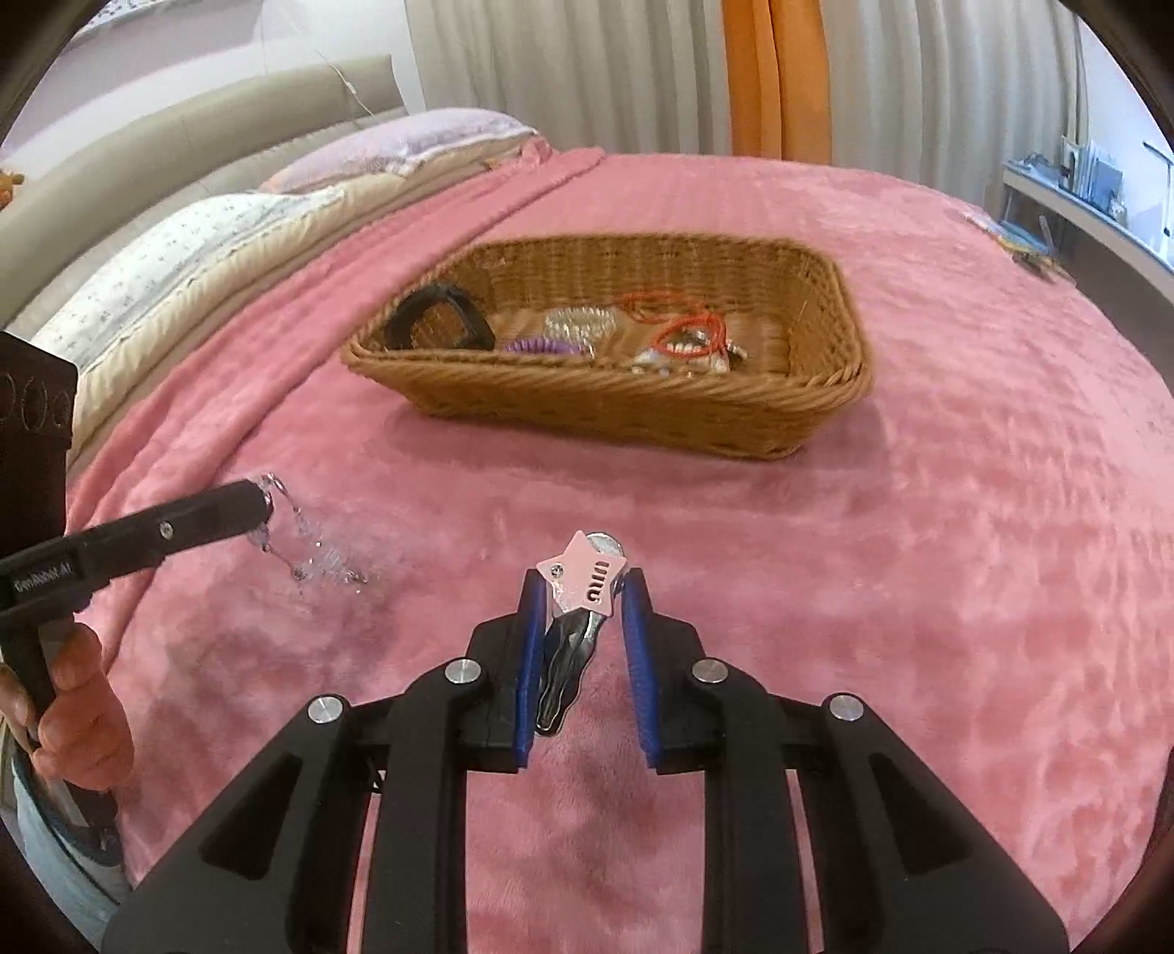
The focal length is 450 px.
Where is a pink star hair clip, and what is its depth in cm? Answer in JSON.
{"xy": [584, 580], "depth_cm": 11.7}
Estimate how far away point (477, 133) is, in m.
0.87
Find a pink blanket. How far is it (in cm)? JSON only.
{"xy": [954, 551], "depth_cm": 15.4}
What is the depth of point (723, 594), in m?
0.17
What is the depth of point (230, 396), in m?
0.33
